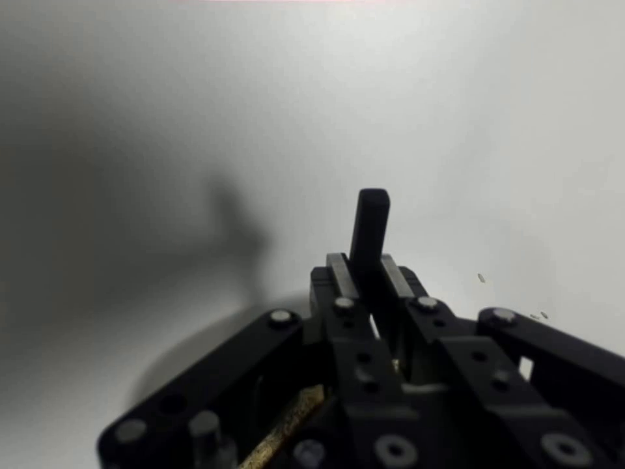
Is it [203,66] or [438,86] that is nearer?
[203,66]

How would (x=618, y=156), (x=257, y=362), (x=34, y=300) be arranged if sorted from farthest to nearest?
(x=618, y=156), (x=34, y=300), (x=257, y=362)

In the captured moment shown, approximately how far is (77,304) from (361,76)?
0.182m

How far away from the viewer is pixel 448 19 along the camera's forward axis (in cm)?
21.5

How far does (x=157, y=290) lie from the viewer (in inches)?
9.04

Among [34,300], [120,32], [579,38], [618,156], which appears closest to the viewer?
[120,32]

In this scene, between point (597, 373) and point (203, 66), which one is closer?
point (597, 373)

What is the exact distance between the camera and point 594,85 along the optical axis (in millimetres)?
247

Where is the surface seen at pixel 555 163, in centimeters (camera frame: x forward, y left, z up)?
(26.0, -13.4, 4.0)

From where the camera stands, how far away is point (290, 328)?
11.7 cm

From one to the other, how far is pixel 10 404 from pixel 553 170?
1.078 ft

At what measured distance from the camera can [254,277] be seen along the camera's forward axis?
241mm

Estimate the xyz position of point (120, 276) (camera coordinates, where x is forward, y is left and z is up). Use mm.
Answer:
(222, 99, -22)

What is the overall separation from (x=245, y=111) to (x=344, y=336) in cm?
13.2

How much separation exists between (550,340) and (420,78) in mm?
148

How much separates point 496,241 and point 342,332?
7.35 inches

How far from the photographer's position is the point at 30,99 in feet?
0.598

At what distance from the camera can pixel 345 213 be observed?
0.240 metres

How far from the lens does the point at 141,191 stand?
0.684 ft

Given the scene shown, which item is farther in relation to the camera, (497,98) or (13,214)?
(497,98)

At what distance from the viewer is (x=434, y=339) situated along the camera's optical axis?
115mm

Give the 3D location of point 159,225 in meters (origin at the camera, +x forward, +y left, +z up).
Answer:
(0.217, 0.077, 0.005)

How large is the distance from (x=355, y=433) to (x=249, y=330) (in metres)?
0.046
